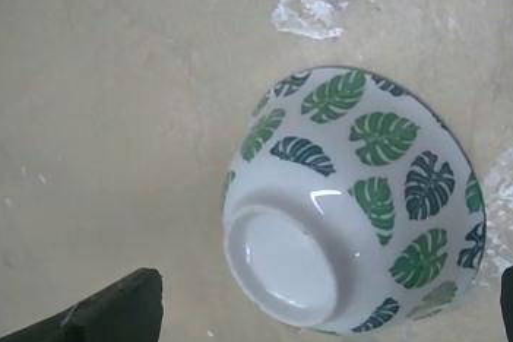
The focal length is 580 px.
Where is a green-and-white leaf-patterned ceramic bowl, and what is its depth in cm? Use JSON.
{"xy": [355, 221], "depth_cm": 19.9}
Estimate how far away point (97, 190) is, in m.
0.37
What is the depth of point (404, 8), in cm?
20.2
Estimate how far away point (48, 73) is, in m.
0.34
